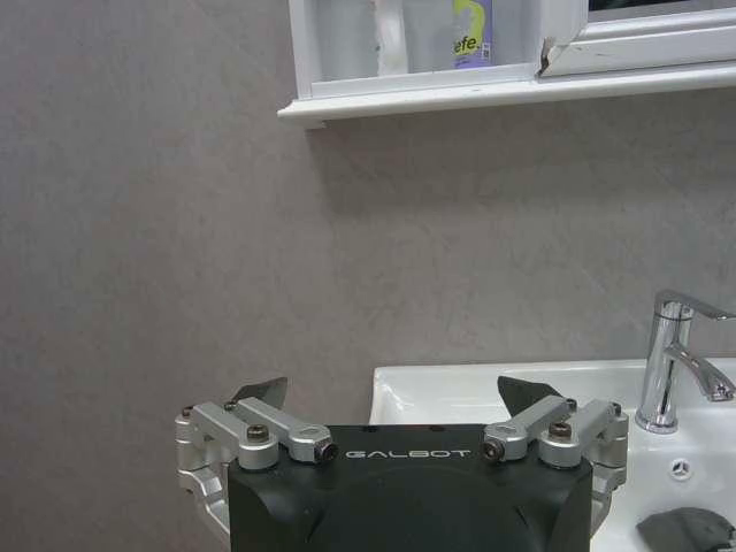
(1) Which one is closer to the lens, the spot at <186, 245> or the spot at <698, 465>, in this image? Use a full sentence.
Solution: Checking the spot at <186, 245> against the spot at <698, 465>, the one with less depth is the spot at <698, 465>.
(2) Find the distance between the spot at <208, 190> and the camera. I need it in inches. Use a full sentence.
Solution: Measured from the camera, the spot at <208, 190> is 27.0 inches away.
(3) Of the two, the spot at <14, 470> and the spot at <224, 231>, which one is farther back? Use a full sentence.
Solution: Between the spot at <224, 231> and the spot at <14, 470>, the one that lies farther from the camera is the spot at <14, 470>.
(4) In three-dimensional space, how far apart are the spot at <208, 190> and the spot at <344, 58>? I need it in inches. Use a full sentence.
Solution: The distance separating the spot at <208, 190> and the spot at <344, 58> is roughly 10.9 inches.
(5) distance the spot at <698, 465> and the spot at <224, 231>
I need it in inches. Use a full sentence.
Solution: A straight line from the spot at <698, 465> to the spot at <224, 231> would be 28.6 inches long.
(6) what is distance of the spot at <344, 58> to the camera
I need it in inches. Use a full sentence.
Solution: From the viewpoint of this photo, the spot at <344, 58> is 24.2 inches away.
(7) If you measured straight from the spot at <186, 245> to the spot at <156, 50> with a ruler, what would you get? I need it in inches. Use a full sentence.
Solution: distance from the spot at <186, 245> to the spot at <156, 50> is roughly 11.2 inches
